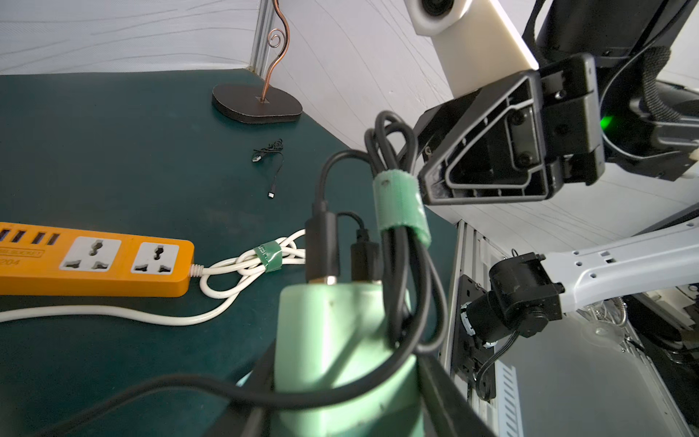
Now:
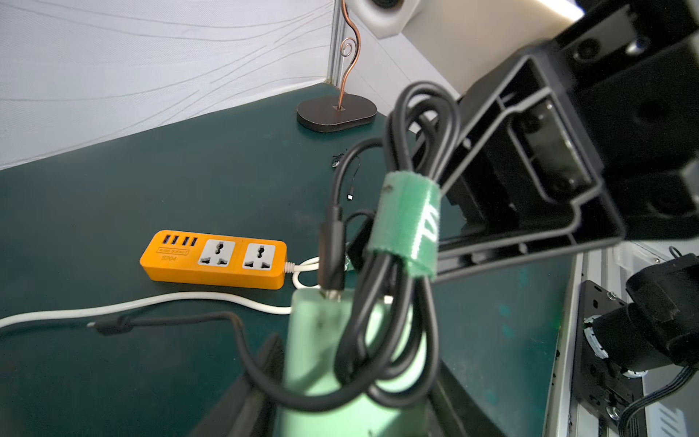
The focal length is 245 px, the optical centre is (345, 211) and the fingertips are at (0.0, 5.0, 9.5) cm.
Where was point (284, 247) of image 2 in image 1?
[191, 247]
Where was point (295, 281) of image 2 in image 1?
[203, 286]
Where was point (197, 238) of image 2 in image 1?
[60, 235]
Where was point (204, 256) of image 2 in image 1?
[70, 259]
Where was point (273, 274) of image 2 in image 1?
[175, 279]
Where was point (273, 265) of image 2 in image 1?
[175, 268]
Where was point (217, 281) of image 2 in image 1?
[91, 290]
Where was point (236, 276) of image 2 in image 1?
[120, 284]
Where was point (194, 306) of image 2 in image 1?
[51, 326]
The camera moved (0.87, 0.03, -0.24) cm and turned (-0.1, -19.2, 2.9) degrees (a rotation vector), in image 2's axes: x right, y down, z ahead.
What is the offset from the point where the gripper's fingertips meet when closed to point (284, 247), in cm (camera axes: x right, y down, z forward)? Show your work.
Same point in image 1: (191, 247)
Lens distortion: small
Without the rotation = (191, 247) rotated by (0.1, 19.2, -2.9) degrees = (290, 247)
Parallax in x = 290 - 284 = 6 px, too small to triangulate
Estimated depth ≈ 30.4 cm
Right of the camera ≈ -7.5 cm
Down from the camera ≈ 4.2 cm
Offset = (right, down, depth) - fingertips = (-7.5, 4.2, 30.4) - (0.0, 5.0, 9.5) = (-7.5, -0.8, 20.9) cm
Between the fingers? no
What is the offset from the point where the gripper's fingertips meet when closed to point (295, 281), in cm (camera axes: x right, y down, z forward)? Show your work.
Same point in image 1: (203, 286)
Lens distortion: small
Without the rotation = (203, 286) rotated by (0.1, 19.2, -2.9) degrees = (301, 281)
Parallax in x = 301 - 295 = 6 px, too small to triangulate
Estimated depth ≈ 31.0 cm
Right of the camera ≈ -6.3 cm
Down from the camera ≈ 8.3 cm
Offset = (right, down, depth) - fingertips = (-6.3, 8.3, 31.0) - (0.0, 5.0, 9.5) = (-6.3, 3.3, 21.5) cm
Between the fingers? no
